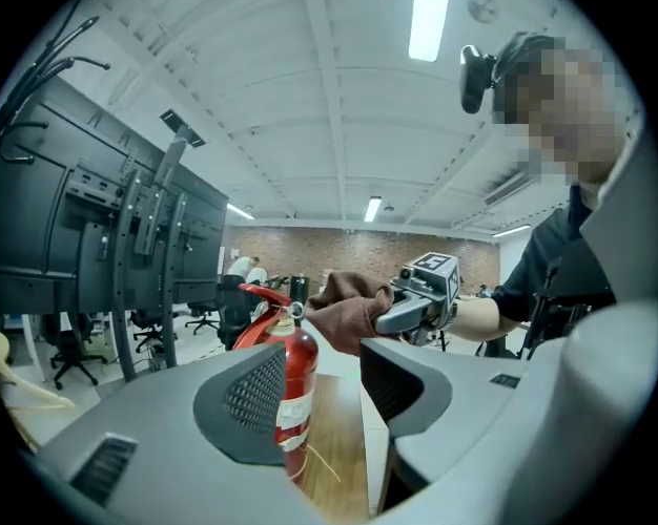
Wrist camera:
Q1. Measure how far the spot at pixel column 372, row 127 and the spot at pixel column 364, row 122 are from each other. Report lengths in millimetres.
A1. approx. 131 millimetres

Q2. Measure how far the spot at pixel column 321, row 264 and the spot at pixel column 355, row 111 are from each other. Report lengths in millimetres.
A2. approx. 3419 millimetres

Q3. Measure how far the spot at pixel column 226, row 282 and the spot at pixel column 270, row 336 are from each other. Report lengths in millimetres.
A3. approx. 1766 millimetres

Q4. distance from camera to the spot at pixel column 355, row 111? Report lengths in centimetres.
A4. approx. 129.5 centimetres

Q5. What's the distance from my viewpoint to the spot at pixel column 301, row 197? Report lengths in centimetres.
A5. approx. 349.9 centimetres

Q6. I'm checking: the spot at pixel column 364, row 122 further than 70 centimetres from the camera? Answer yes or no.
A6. yes

